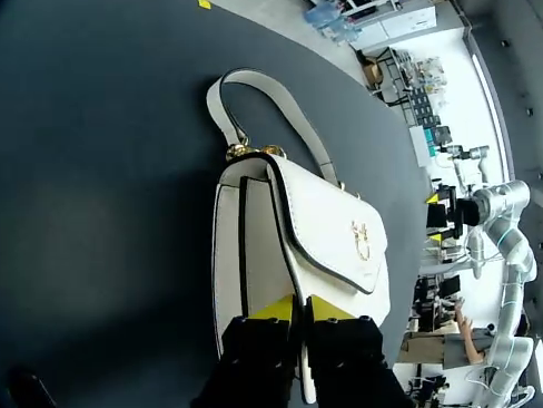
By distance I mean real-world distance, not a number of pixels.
The distance of the spot at (237,60) from the spot at (414,110) is about 521.4 centimeters.
Looking through the camera, the spot at (197,195) is about 15.4 centimeters away.
Straight-line distance, the spot at (287,100) to the bag at (302,239): 17.7 centimeters.
From the lens, the bag at (302,239) is about 11.3 centimeters away.
Between the spot at (237,60) and the spot at (394,273), the object deeper in the scene is the spot at (394,273).
The scene depth at the spot at (299,138) is 26.1 centimeters.
The estimated depth of the spot at (355,117) from the camera is 44.4 centimeters.
